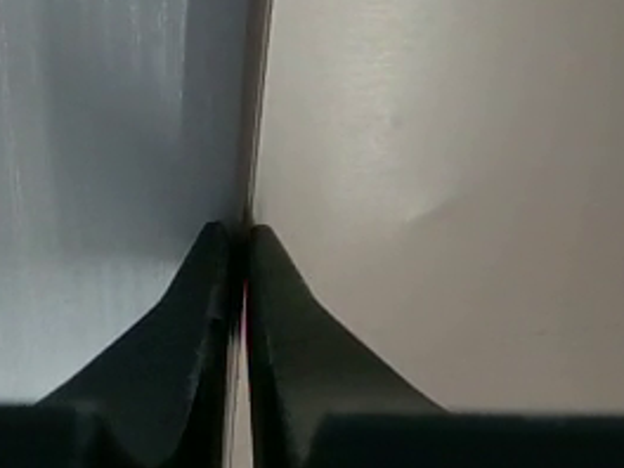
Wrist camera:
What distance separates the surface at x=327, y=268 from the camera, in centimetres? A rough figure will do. 16 centimetres
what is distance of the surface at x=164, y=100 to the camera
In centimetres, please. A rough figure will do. 14 centimetres
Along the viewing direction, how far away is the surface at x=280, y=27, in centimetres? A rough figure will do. 13 centimetres
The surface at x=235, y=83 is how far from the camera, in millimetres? 139 millimetres
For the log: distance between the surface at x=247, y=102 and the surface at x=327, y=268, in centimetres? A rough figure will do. 4 centimetres
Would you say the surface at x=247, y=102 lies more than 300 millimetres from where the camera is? no
